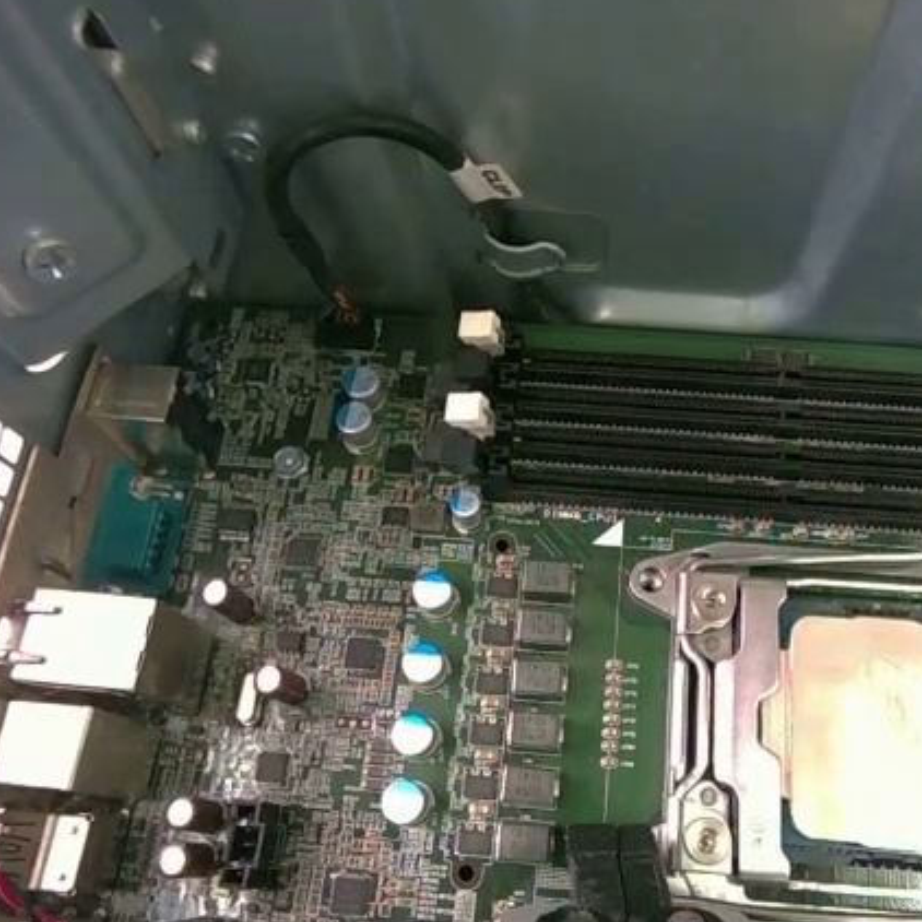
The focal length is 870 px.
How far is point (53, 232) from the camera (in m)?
0.131
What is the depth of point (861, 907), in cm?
15.9
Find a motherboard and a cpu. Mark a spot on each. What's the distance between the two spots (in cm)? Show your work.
Motherboard: at (372, 641), depth ≈ 17.9 cm
Cpu: at (896, 728), depth ≈ 16.5 cm
Difference in the image plane ≈ 10.4 cm
Depth difference = 17.9 - 16.5 = 1.4 cm
Straight-line distance = √(difference in the image plane² + depth difference²) = √(10.4² + 1.4²) = 10.5 cm
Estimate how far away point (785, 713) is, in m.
0.168
